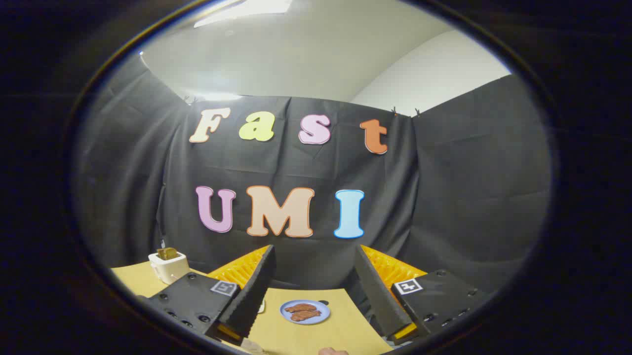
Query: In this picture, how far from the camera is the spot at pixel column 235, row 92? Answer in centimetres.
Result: 102 centimetres
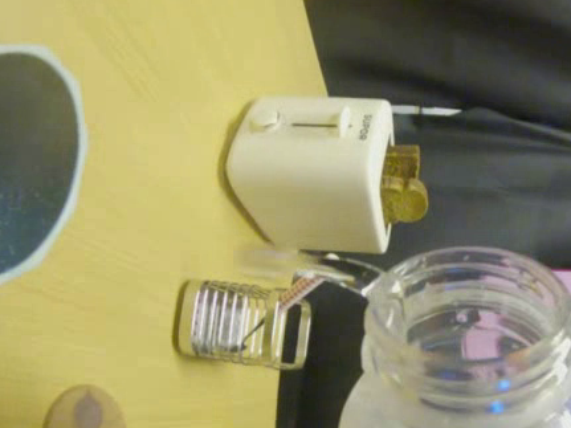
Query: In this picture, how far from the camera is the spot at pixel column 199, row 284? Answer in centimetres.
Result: 39 centimetres
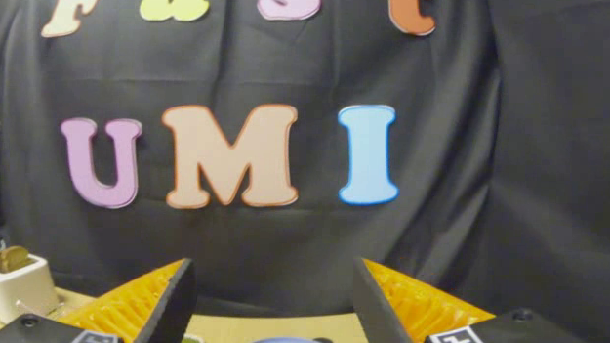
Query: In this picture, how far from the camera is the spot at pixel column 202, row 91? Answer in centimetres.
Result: 81 centimetres
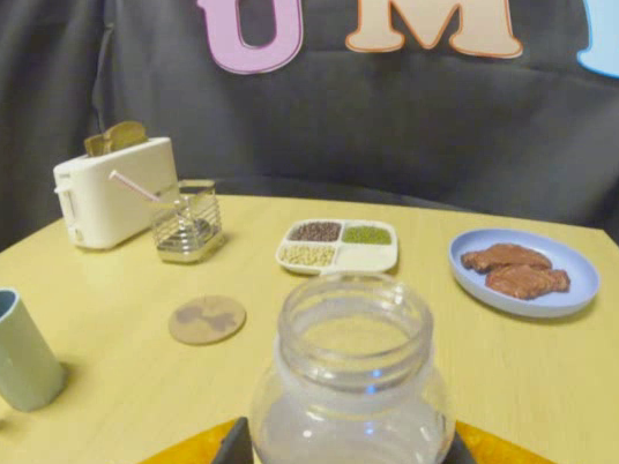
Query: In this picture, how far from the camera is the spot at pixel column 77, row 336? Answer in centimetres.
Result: 38 centimetres
